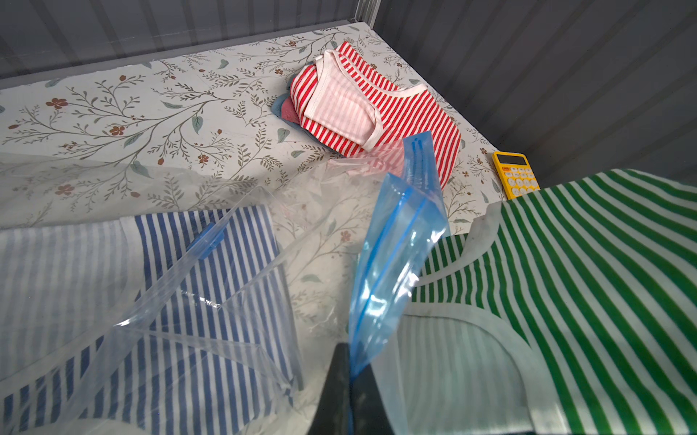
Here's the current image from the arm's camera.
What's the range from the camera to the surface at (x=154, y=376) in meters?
About 0.211 metres.

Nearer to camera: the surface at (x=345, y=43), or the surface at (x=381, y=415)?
The surface at (x=381, y=415).

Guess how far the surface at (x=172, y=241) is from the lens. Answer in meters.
About 0.262 metres.

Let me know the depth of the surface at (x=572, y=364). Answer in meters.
About 0.131 metres.

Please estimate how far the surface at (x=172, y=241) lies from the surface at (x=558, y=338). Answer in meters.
About 0.335 metres.

